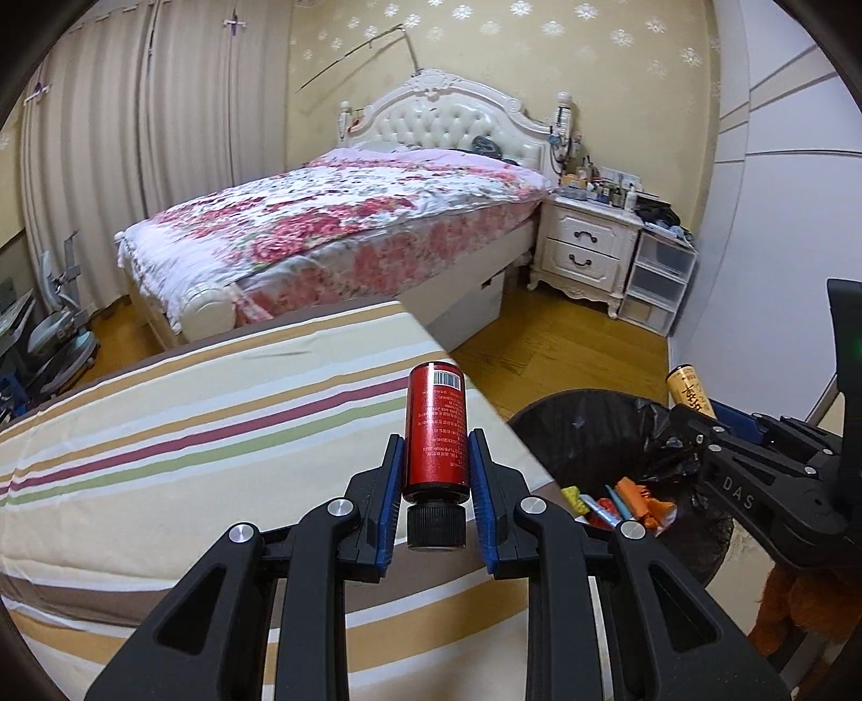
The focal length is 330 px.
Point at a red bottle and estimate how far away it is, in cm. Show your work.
Pixel: (435, 432)
Opposite edges: (405, 455), (467, 455)
Apparent span = 467 - 405 = 62 px
Physical span ≈ 2.1 cm
Depth = focal length × physical span / apparent span = 330 × 2.1 / 62 = 11.2 cm
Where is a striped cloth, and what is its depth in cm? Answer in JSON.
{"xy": [291, 403], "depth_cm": 23.7}
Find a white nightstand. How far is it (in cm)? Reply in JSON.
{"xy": [585, 247], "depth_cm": 150.5}
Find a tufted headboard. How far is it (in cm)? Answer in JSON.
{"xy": [438, 110], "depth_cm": 180.4}
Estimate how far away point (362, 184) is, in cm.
109.8
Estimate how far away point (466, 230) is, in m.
1.02
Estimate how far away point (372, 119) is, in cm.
209.9
